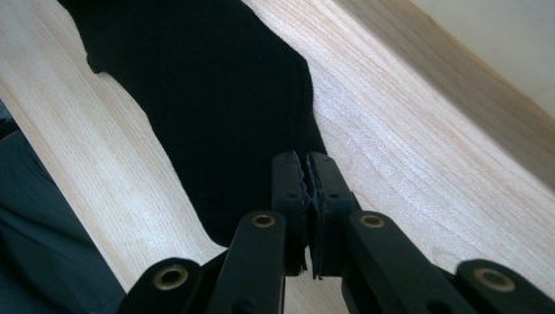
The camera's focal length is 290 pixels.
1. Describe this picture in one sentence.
A black gripper reaches over a light wood-grain surface where a piece of black fabric lies, with some dark cloth visible at the lower left edge.
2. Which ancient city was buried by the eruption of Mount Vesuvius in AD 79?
Pompeii was buried by that eruption, along with nearby towns such as Herculaneum.
3. Looking at this photo, what's the depth of the spot at pixel x=323, y=56? Give it in millimetres. A rough figure will do.
148 mm
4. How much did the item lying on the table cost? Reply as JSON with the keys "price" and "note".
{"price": null, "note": "The photo doesn't show what it cost, so I can't tell."}
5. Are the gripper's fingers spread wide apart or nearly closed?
Nearly closed
